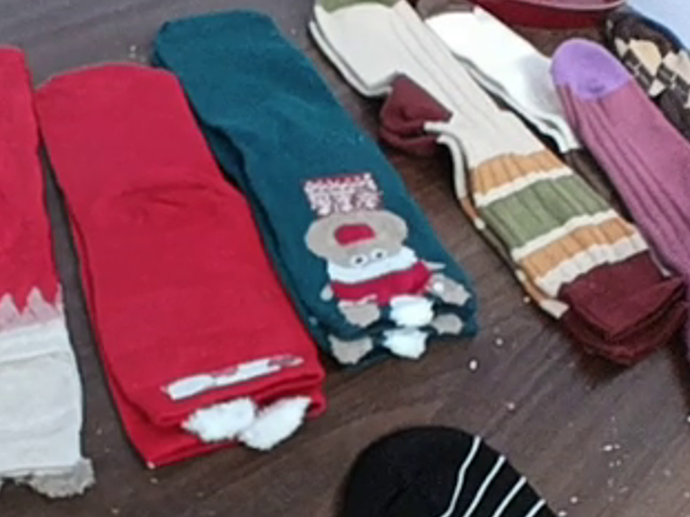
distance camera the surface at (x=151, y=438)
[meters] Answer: Somewhere near 0.273 m.
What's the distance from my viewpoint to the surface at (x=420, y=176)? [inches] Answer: Somewhere near 16.5 in.
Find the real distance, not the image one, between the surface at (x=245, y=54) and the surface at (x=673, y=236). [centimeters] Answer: Somewhere around 27.6 cm.
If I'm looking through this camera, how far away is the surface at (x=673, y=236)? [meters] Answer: The camera is 0.408 m from the surface at (x=673, y=236).
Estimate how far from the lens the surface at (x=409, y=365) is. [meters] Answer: The camera is 0.332 m from the surface at (x=409, y=365).
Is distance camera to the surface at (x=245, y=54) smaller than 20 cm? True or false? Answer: false
